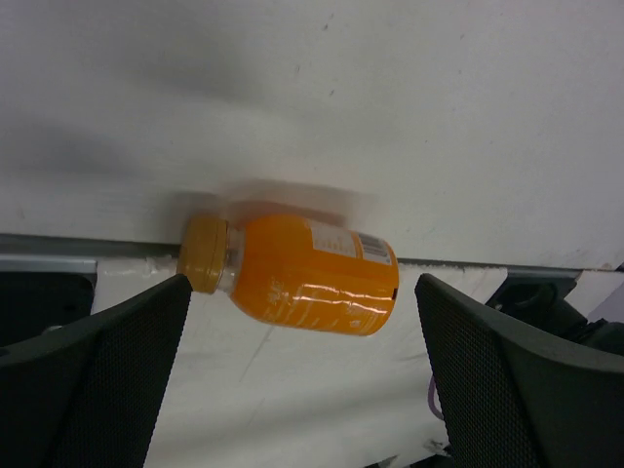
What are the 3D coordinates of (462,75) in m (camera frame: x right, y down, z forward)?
(0.086, -0.096, 0.225)

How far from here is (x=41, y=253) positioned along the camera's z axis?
18.1 cm

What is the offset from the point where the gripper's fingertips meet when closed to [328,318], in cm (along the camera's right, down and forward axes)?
(1.3, 1.9, 5.5)

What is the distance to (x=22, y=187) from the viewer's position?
160 mm

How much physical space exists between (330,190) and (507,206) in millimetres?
197

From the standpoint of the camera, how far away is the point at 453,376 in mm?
100

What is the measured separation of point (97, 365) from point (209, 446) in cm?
35.2

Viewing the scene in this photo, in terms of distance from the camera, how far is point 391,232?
295mm

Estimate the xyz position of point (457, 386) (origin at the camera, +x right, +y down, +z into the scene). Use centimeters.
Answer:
(3.6, 3.8, 9.7)

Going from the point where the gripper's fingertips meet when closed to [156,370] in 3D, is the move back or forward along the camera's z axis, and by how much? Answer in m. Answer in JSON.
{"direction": "back", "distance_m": 0.020}

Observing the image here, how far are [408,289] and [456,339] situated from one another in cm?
26.6

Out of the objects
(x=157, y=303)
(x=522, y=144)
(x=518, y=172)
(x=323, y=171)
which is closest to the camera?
(x=157, y=303)

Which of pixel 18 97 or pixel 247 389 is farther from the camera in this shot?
pixel 247 389

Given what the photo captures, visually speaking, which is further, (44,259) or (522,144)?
(522,144)

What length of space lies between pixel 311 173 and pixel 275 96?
53 mm

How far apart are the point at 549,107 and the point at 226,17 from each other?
0.806ft

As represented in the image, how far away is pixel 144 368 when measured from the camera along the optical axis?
12.0cm

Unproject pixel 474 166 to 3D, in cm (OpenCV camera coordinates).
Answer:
(11.8, -5.4, 28.7)

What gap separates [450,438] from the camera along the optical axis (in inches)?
4.32

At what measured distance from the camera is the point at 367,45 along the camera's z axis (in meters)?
0.19

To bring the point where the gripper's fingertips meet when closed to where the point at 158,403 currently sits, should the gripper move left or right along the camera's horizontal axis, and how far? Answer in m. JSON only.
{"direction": "left", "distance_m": 0.046}

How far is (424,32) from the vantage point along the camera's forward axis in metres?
0.20

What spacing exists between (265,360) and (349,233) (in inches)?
6.62

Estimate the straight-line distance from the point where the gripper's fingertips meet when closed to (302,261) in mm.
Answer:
43

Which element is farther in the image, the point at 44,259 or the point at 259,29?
the point at 44,259

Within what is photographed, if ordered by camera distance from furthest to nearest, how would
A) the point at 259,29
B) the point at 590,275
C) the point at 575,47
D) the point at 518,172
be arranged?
the point at 590,275, the point at 518,172, the point at 575,47, the point at 259,29

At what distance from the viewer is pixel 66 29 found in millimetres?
133
